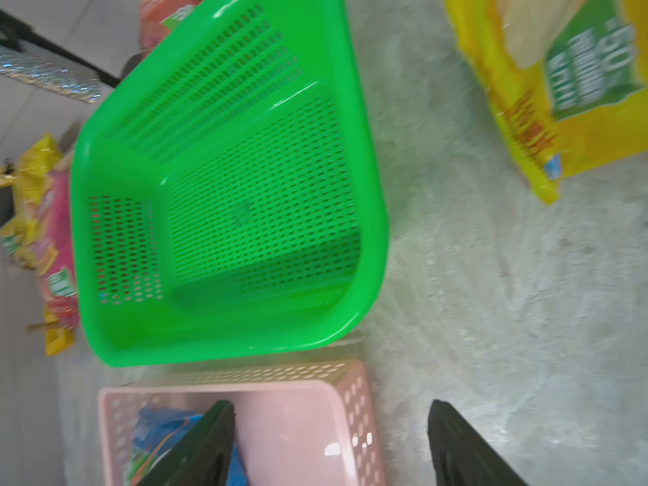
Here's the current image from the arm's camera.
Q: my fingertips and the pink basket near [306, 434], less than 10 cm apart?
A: no
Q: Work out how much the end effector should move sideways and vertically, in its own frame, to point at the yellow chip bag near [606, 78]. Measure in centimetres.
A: 14 cm right, 10 cm up
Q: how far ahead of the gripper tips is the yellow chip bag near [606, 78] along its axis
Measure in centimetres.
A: 10 cm
